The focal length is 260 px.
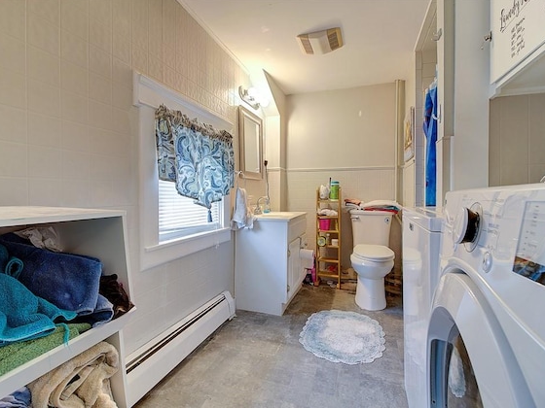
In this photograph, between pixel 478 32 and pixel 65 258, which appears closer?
pixel 65 258

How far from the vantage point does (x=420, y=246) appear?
93cm

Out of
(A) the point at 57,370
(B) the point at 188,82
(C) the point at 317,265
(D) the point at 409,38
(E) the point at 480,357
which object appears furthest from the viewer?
(C) the point at 317,265

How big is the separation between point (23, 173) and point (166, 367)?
1.22 metres

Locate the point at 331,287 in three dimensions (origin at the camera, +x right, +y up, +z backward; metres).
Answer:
(0.66, -0.94, -2.97)

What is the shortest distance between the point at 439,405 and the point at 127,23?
2014 millimetres

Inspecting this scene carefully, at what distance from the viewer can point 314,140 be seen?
338cm

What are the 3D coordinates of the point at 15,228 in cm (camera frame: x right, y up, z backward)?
(-86, -8, -82)

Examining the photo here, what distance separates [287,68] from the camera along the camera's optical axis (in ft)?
8.79

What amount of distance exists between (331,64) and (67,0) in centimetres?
221

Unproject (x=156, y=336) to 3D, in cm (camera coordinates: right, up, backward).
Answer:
(-68, -78, -149)

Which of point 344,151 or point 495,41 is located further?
point 344,151

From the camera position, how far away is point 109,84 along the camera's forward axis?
1207mm

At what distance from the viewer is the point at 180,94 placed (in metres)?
1.65

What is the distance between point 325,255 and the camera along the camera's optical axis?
10.7 feet

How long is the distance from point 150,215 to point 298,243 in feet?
4.98

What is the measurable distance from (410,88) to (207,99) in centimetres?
200

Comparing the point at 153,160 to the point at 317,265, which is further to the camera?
the point at 317,265

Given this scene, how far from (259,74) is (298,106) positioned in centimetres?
82

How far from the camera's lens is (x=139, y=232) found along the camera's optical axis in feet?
4.55

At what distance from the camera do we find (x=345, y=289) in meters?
2.91

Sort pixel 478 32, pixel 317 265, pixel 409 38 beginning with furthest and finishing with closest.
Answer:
pixel 317 265, pixel 409 38, pixel 478 32

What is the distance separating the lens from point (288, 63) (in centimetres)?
257
